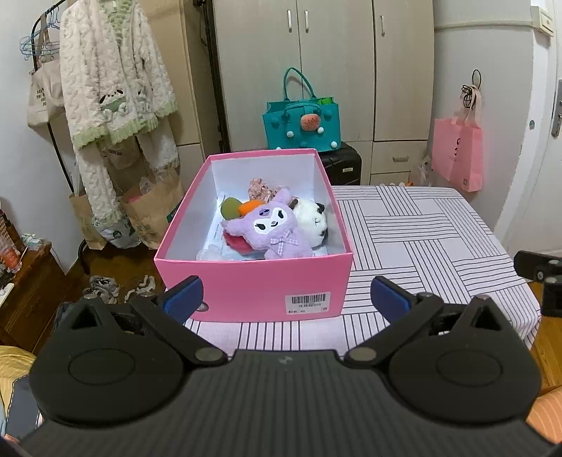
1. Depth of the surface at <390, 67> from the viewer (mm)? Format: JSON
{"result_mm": 985}
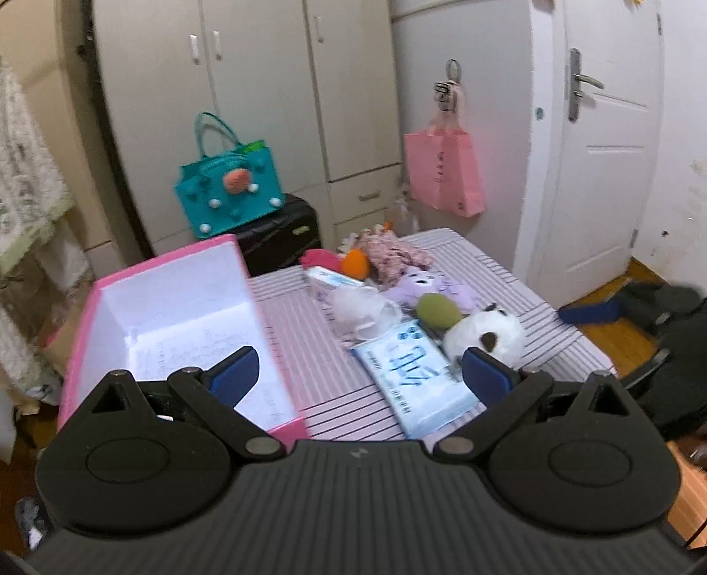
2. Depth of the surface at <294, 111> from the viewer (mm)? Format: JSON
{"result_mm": 995}
